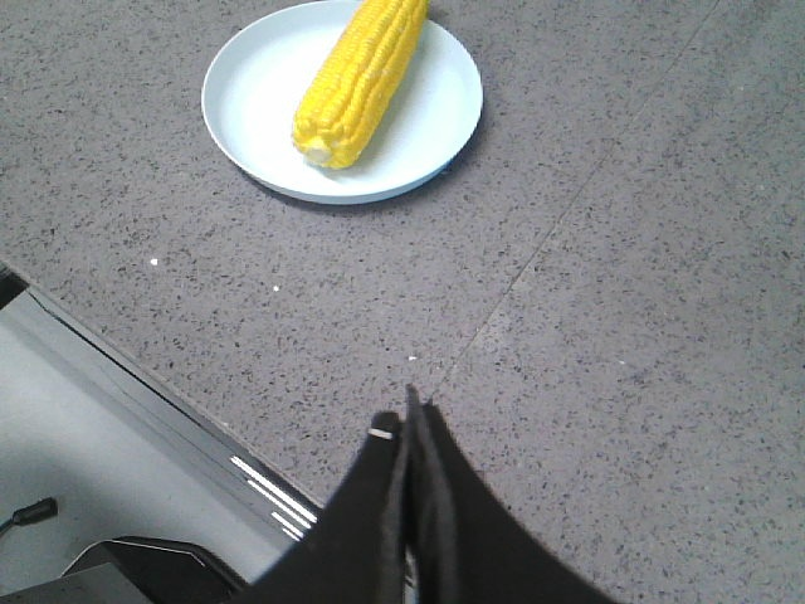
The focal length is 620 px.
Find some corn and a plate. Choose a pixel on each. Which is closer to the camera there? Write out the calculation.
Corn: at (345, 103), depth ≈ 36.2 cm
Plate: at (258, 78), depth ≈ 43.4 cm
Comparison: 36.2 < 43.4
Answer: corn
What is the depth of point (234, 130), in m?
0.41
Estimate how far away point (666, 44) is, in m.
0.47
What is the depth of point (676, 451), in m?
0.31
